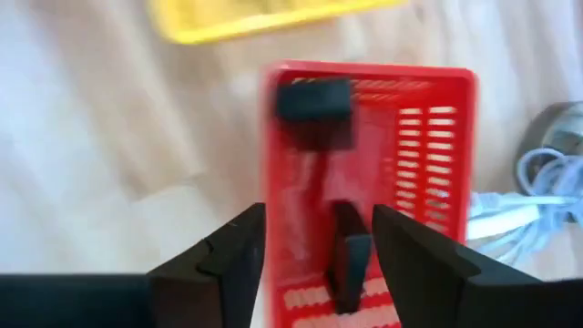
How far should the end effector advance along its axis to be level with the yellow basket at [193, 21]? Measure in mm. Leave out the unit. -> 92
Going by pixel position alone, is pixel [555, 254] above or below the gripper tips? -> below
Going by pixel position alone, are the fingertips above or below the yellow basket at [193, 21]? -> below
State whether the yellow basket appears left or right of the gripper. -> left
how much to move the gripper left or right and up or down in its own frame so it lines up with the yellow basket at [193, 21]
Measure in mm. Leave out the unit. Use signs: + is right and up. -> (-68, 74)
